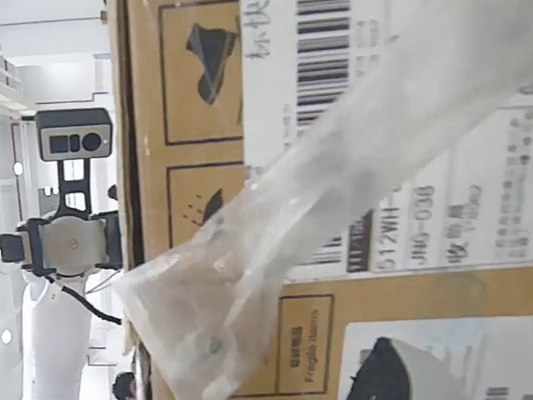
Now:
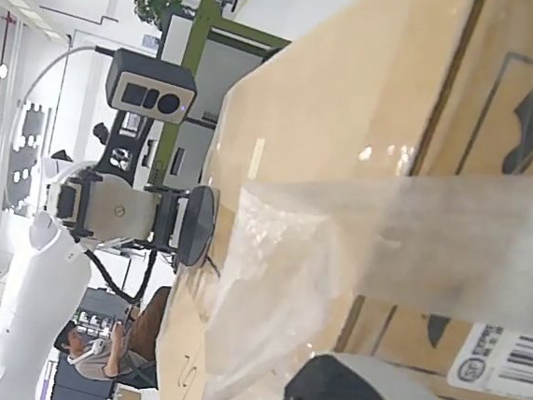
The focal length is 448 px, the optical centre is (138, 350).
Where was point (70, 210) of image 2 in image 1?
[21, 254]
